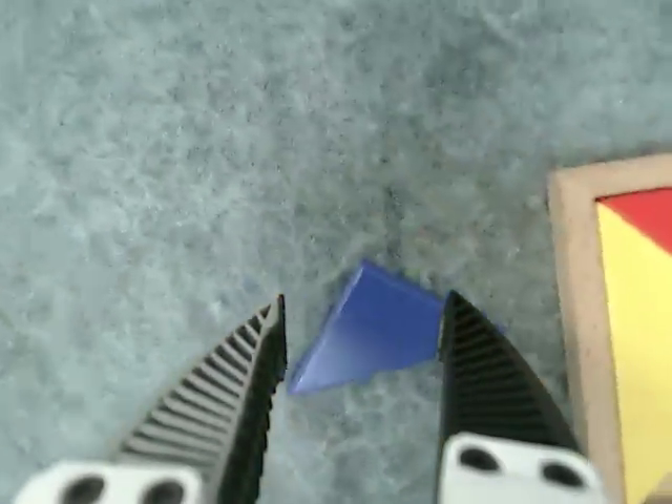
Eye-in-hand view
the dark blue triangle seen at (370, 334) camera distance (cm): 14
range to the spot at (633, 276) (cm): 14
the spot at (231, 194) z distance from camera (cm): 15
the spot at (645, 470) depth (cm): 14
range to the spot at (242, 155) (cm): 15
